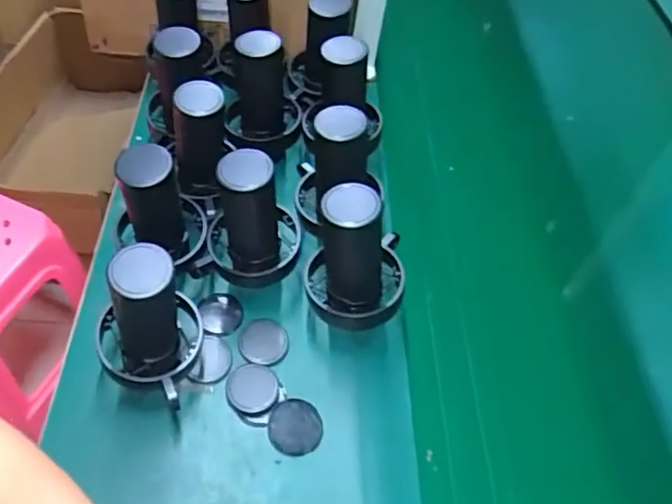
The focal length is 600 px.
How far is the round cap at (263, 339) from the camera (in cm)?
62.3
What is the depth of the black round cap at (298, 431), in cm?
55.9
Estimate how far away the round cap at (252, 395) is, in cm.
58.3
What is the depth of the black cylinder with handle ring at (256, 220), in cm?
61.1
